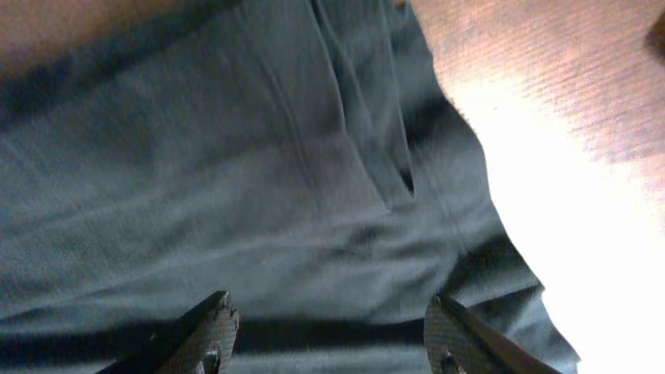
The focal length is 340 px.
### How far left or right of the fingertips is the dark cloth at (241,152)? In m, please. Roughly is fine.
Left: 0.04m

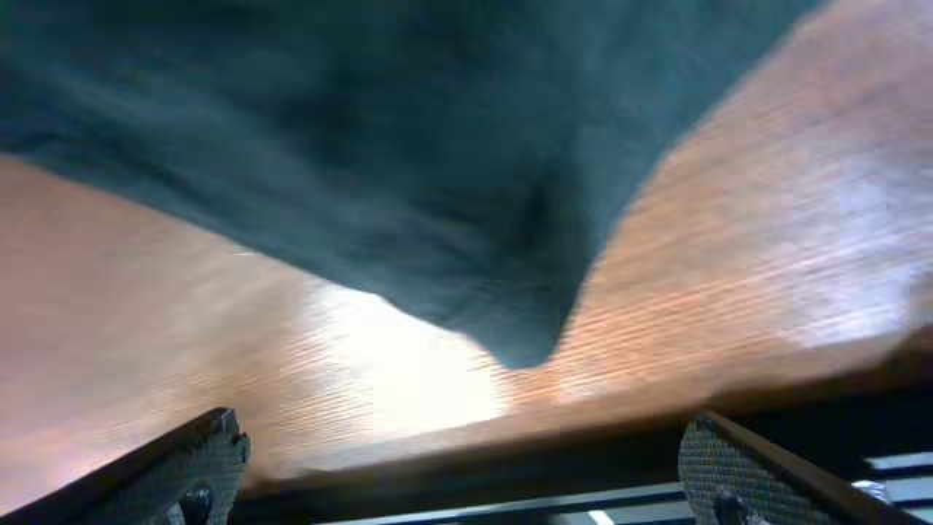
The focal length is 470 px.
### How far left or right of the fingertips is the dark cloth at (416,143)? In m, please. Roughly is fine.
Left: 0.01m

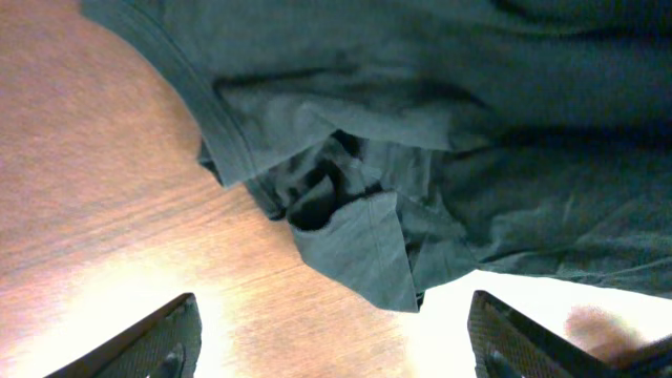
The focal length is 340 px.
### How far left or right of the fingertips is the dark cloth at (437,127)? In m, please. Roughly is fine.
Right: 0.08m

